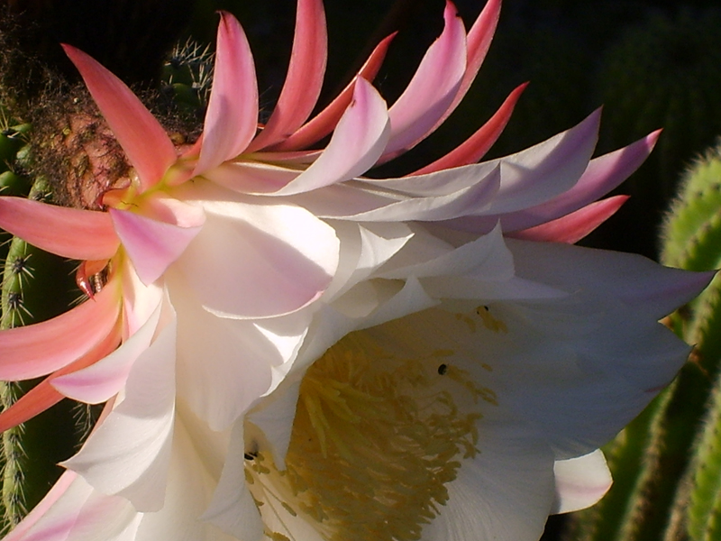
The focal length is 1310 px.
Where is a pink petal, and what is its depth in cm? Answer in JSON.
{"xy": [587, 184], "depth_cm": 36.3}
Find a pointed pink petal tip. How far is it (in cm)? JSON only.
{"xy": [230, 97], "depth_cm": 32.3}
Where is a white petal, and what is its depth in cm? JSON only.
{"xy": [609, 275], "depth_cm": 36.6}
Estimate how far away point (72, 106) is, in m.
0.371
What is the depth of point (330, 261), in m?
0.315
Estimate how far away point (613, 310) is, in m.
0.363
